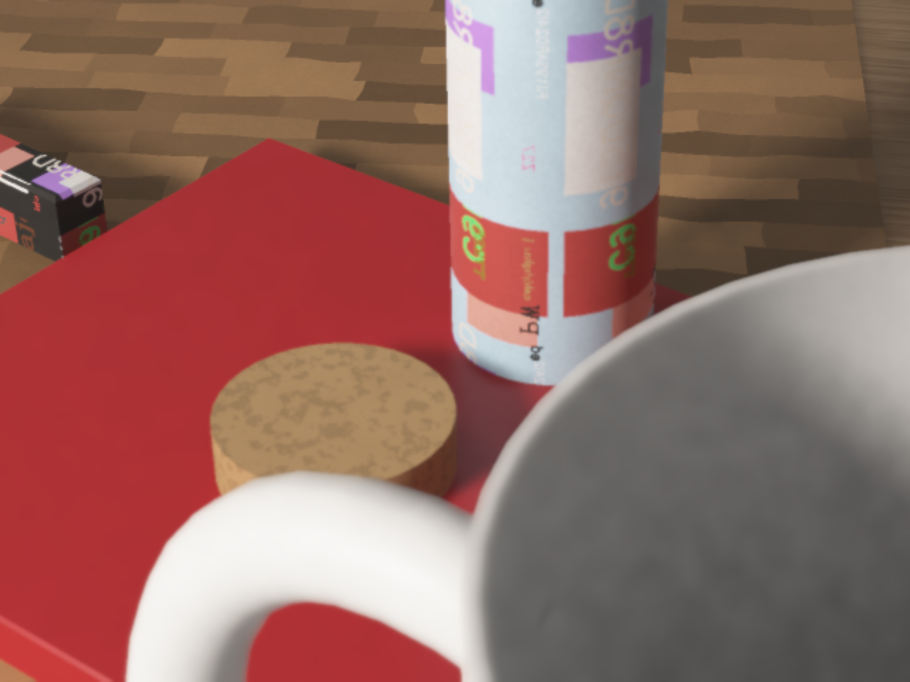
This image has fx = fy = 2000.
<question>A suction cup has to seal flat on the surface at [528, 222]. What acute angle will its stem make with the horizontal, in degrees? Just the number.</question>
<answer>0</answer>
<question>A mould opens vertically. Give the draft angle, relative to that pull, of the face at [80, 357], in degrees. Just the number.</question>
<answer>90</answer>
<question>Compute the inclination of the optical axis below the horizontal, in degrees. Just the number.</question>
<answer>34</answer>
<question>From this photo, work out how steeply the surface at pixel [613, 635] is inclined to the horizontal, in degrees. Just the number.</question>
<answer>89</answer>
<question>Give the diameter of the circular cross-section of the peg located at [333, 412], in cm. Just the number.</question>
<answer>3.5</answer>
